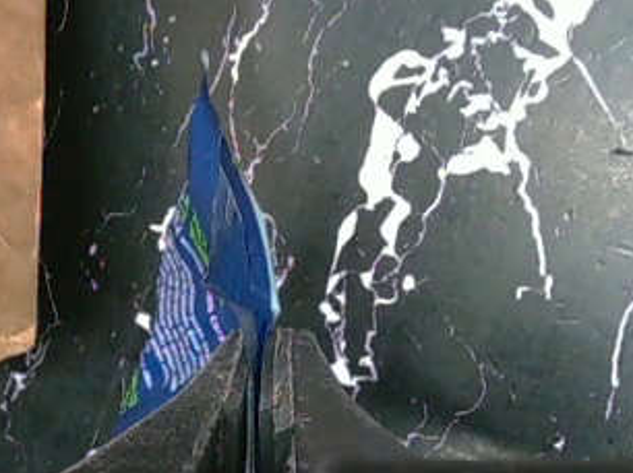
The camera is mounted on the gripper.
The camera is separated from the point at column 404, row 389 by 25.8 cm.
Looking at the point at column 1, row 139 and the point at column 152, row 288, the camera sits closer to the point at column 1, row 139.
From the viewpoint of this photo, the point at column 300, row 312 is 27.2 cm away.
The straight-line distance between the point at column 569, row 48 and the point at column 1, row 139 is 17.3 cm.
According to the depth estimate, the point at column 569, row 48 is 24.7 cm from the camera.
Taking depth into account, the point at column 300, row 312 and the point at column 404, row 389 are 4.3 cm apart.
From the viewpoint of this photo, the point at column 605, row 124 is 24.2 cm away.
